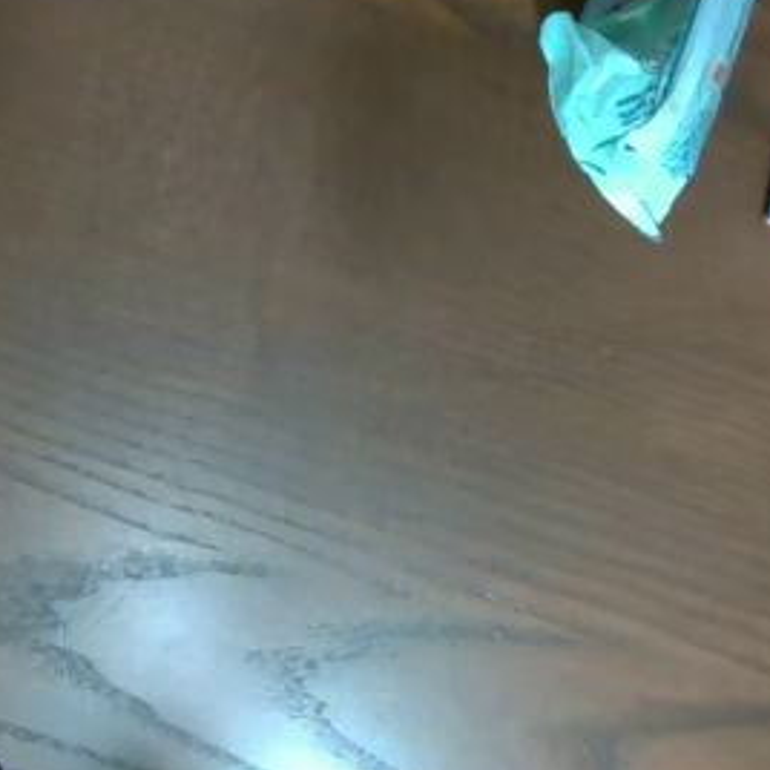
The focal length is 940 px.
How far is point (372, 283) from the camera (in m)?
0.299
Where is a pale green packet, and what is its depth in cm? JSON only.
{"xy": [639, 58], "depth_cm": 25.6}
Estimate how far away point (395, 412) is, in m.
0.307
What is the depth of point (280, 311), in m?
0.297
